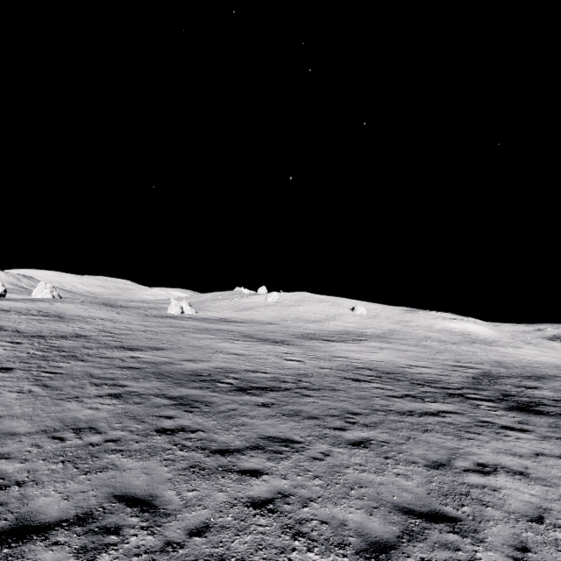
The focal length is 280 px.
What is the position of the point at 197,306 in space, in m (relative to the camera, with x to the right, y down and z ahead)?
(-22.09, 6.90, 74.81)

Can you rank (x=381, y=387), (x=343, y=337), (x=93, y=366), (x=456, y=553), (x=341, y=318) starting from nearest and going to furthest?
1. (x=456, y=553)
2. (x=93, y=366)
3. (x=381, y=387)
4. (x=343, y=337)
5. (x=341, y=318)

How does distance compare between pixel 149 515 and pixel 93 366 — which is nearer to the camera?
pixel 149 515

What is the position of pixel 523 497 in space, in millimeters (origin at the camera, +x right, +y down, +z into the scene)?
(5762, 5139, 6645)

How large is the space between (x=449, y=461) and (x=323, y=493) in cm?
443

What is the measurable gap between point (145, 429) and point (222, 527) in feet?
14.9

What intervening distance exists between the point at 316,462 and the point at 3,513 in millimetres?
6271

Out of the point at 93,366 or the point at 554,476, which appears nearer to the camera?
the point at 554,476

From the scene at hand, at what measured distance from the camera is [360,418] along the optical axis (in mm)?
10867

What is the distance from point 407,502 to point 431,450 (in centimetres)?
326

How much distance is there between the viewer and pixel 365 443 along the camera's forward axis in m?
8.70

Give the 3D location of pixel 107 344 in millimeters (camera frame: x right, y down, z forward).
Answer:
(-13260, 4935, 21484)

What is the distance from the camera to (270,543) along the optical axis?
184 inches

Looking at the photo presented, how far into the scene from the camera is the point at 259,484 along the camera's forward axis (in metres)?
6.21

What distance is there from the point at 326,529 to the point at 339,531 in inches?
9.2

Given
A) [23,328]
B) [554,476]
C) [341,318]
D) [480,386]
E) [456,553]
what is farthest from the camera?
[341,318]

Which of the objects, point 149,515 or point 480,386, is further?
point 480,386

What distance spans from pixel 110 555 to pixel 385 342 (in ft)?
136

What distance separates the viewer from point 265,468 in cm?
685

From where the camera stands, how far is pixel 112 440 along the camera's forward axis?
750 cm

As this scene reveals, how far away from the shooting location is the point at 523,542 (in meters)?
5.22

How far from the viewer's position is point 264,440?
27.2 feet

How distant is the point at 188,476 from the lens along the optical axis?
6258 millimetres
